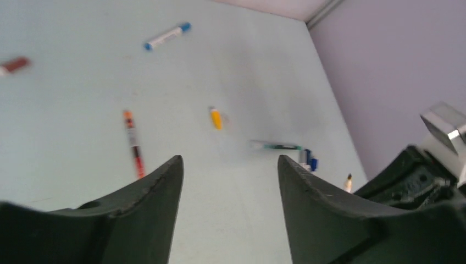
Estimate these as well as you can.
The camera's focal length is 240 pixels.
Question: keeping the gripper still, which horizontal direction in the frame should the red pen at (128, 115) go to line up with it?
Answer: Right.

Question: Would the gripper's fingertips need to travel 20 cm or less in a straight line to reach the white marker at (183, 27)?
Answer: No.

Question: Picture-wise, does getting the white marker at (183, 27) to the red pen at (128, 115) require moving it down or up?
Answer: Down.

